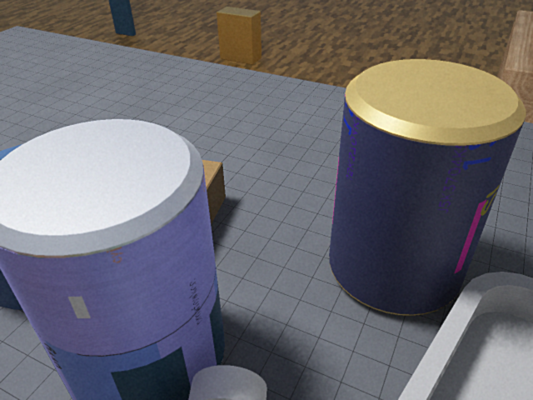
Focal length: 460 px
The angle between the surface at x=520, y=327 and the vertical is 90°.
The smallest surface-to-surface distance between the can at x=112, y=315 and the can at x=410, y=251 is 0.067 m.
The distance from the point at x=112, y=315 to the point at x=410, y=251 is 0.129 m.
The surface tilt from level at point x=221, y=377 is 5°.
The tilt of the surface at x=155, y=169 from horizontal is 0°.
